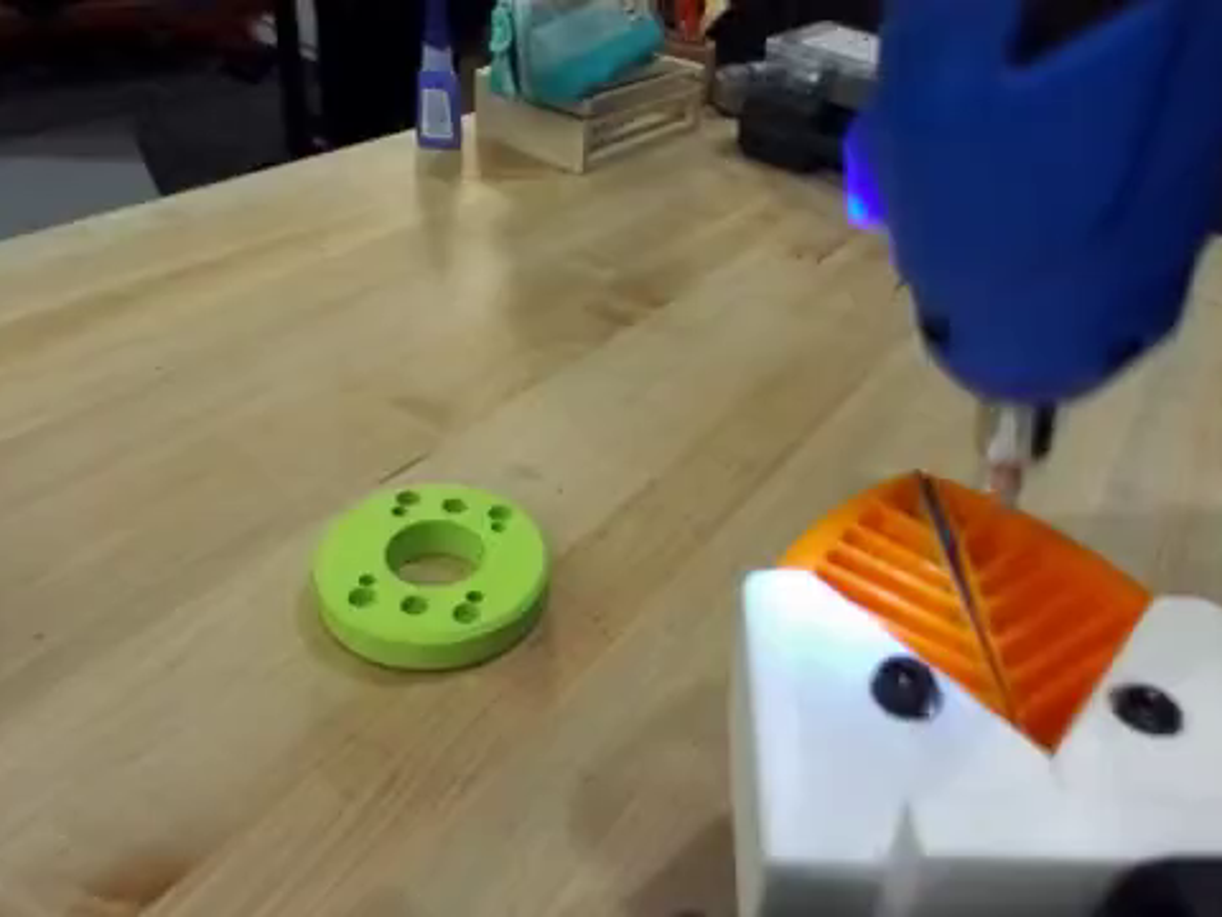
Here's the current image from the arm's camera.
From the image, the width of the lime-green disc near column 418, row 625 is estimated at 8.5 cm.
